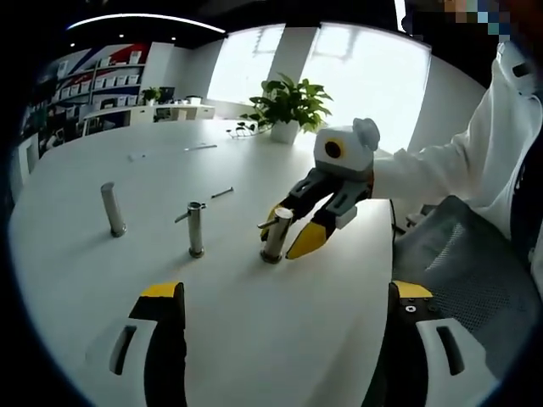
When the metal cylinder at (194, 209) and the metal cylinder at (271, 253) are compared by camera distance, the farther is the metal cylinder at (271, 253).
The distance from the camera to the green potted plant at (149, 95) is 1974 millimetres.
